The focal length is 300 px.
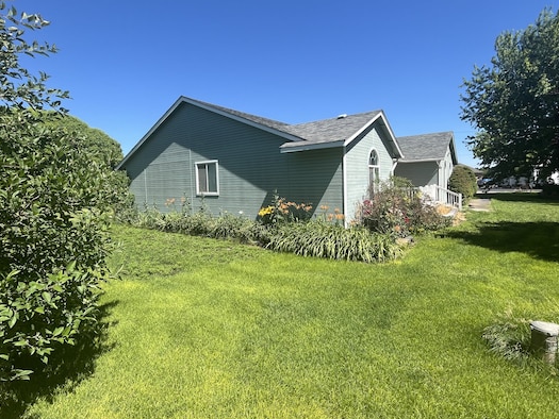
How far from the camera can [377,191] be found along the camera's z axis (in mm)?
10653

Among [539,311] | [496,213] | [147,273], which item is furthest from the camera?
[496,213]

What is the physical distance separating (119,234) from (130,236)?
0.77 metres

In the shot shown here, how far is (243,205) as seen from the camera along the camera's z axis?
11.7 m

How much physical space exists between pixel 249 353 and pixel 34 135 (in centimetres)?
314

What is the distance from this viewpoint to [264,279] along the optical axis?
6299mm

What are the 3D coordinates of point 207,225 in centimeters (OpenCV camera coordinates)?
(-276, 60, 1143)

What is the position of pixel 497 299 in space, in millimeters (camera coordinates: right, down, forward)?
(3518, 1438, 4912)

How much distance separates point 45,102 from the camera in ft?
9.52

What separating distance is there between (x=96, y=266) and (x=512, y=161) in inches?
1287

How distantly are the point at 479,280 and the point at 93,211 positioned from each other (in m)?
6.54

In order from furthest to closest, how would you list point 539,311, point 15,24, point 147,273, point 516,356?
1. point 147,273
2. point 539,311
3. point 516,356
4. point 15,24

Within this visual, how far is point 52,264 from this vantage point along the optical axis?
2779 mm

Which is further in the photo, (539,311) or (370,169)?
(370,169)

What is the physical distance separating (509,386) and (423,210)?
334 inches

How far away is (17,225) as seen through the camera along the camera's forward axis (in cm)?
246

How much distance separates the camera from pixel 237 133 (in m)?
11.4

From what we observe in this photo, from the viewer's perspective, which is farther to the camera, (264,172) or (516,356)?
(264,172)

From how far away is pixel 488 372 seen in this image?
312 cm

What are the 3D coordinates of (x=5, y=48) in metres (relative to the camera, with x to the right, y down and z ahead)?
(-2.32, -1.37, 2.47)

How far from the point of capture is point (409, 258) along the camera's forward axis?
7.54 metres

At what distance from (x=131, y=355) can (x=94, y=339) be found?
2.36ft
